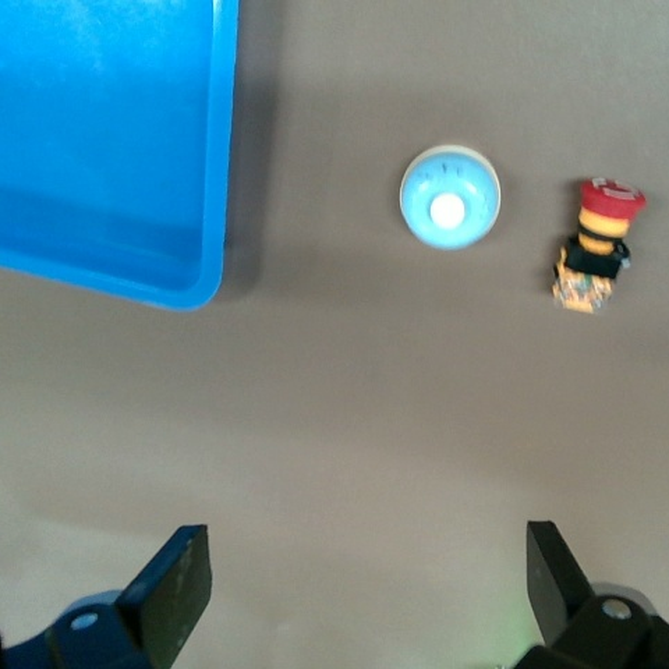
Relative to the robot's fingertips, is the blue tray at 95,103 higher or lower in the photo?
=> higher
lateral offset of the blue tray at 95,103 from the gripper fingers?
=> 0.188 metres left
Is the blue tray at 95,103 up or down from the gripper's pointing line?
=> up
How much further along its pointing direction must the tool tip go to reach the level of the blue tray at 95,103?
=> about 0.209 metres
